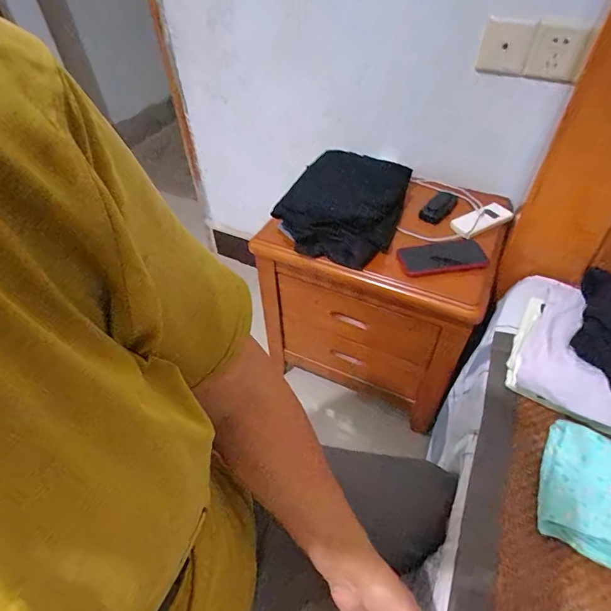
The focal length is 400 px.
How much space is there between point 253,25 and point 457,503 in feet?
3.60

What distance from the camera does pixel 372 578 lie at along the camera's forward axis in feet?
1.22

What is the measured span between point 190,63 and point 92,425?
123.4 cm

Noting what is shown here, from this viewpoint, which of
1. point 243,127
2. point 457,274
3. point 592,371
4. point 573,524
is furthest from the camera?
point 243,127

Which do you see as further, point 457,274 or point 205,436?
point 457,274

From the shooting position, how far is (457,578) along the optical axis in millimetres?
451

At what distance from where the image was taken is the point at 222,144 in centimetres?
124.6

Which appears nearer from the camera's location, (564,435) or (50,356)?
(50,356)

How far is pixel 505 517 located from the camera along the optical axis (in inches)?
18.67

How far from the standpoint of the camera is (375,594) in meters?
0.37

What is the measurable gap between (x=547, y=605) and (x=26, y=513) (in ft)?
1.67

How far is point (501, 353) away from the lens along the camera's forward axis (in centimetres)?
64.2

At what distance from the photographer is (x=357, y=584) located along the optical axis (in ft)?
1.20

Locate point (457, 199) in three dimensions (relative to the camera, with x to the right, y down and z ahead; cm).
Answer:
(33.8, -23.5, 87.7)

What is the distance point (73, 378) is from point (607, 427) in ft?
1.92

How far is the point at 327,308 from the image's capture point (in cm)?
89.9

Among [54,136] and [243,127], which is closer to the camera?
[54,136]

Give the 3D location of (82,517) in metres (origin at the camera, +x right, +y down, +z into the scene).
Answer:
(-0.094, 0.090, 0.167)

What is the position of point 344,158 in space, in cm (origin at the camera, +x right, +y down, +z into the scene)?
(8.8, -33.0, 89.0)

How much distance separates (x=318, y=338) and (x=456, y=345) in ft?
1.13

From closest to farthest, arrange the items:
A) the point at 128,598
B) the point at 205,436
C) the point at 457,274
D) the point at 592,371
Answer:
the point at 128,598 → the point at 205,436 → the point at 592,371 → the point at 457,274

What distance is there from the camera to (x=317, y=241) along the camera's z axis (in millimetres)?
815

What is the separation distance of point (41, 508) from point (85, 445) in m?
0.03
